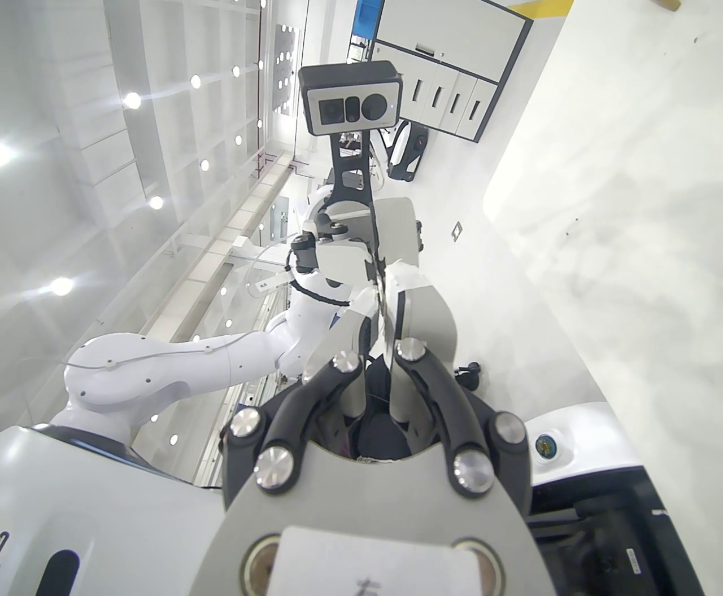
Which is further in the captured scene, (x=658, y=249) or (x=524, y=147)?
(x=524, y=147)

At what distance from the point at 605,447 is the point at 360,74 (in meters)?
0.72

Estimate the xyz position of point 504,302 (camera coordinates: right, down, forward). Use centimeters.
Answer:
(67.4, 11.5, 128.5)

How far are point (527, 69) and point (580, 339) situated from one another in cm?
174.9

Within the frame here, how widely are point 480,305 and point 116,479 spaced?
1511 millimetres

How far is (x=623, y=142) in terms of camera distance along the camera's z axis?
8.77 inches

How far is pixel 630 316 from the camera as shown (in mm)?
199

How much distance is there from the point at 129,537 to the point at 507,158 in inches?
24.84

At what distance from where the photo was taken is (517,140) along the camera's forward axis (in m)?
0.38

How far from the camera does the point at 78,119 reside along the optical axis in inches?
94.03

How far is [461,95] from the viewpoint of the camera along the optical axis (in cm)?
158.3

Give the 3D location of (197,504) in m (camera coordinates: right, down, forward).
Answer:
(-0.186, 0.254, 0.276)

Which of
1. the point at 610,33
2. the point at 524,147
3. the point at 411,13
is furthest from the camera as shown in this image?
the point at 411,13

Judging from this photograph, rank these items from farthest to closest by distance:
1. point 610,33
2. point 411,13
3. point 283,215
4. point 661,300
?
point 283,215 → point 411,13 → point 610,33 → point 661,300

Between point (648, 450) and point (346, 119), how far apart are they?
31.7 centimetres

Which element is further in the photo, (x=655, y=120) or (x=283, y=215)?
(x=283, y=215)

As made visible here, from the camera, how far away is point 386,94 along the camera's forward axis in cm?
18.3

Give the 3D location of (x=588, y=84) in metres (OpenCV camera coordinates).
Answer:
(0.236, -0.203, 0.267)

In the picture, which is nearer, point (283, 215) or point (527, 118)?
point (527, 118)

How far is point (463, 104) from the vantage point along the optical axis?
160.8 cm

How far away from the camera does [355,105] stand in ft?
0.61

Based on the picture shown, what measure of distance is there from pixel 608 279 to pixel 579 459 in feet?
1.65

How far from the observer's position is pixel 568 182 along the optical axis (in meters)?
0.28
